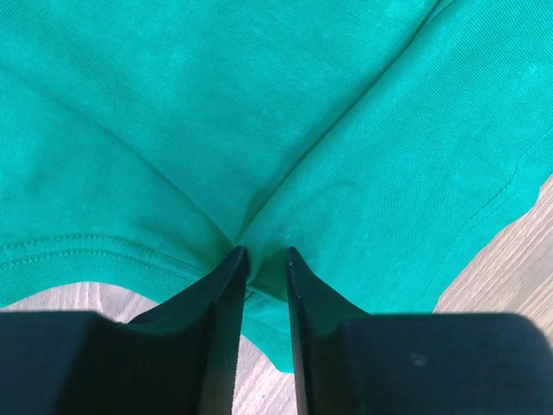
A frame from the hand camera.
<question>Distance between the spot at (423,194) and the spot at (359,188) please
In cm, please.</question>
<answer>3.3 centimeters.</answer>
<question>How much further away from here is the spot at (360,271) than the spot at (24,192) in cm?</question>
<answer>3.4 centimeters.</answer>
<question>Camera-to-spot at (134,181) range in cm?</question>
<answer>14.5 centimeters.</answer>
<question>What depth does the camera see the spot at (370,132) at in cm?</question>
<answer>14.0 centimeters.</answer>
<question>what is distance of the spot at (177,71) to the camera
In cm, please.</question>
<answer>12.8 centimeters.</answer>
